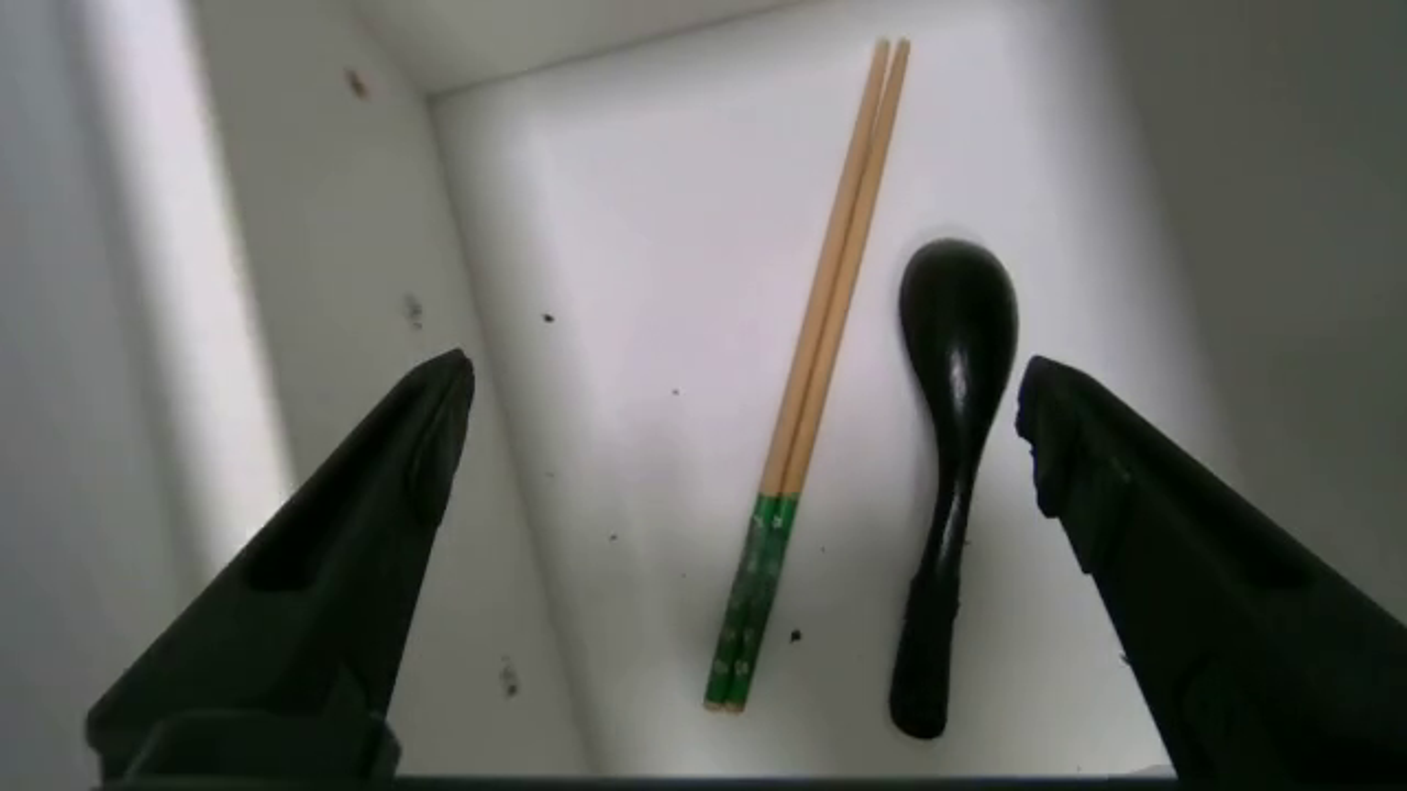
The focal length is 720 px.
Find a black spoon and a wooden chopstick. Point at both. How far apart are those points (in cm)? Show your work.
Black spoon: at (955, 295), depth ~ 21.9 cm
Wooden chopstick: at (851, 174), depth ~ 22.7 cm
Difference across the image ~ 5.0 cm
Depth difference = 22.7 - 21.9 = 0.8 cm
Distance = sqrt(difference across the image**2 + depth difference**2) = sqrt(5.0**2 + 0.8**2) = 5.1 cm
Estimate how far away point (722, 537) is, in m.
0.24
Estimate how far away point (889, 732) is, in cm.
23.1
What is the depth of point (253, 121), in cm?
13.4
